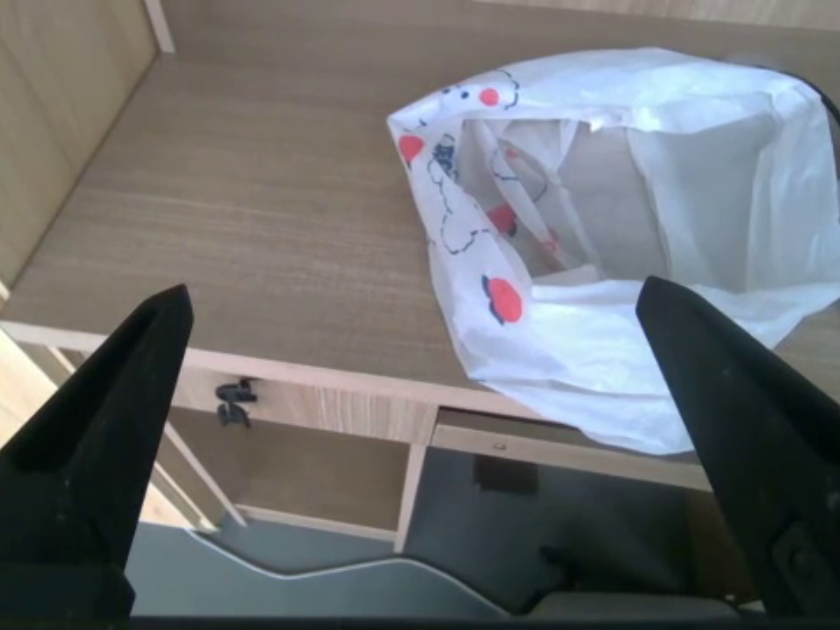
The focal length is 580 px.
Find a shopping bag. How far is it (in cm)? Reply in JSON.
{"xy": [622, 228], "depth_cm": 44.9}
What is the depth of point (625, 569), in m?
0.98
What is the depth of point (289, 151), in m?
0.50
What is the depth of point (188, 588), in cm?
98.2
